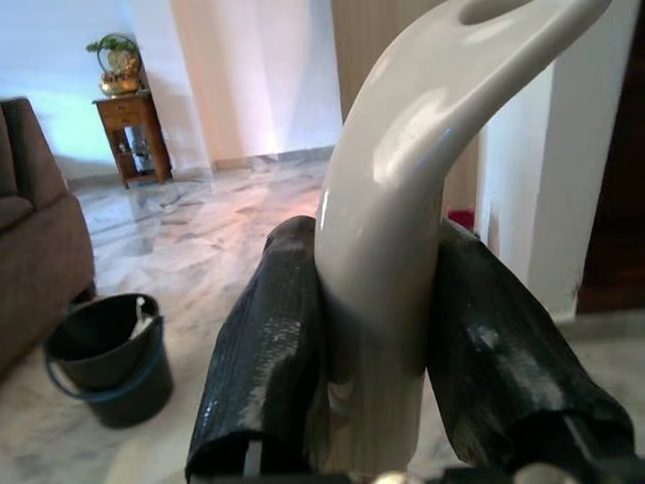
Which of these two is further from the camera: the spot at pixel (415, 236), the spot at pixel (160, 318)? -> The spot at pixel (160, 318) is more distant.
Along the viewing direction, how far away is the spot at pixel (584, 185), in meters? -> Estimated at 0.879m.
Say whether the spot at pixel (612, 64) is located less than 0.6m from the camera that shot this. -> No
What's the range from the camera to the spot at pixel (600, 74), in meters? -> 0.809m, roughly.
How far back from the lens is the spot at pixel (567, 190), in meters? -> Its depth is about 0.886m.
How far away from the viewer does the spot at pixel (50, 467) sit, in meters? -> 0.917m from the camera.
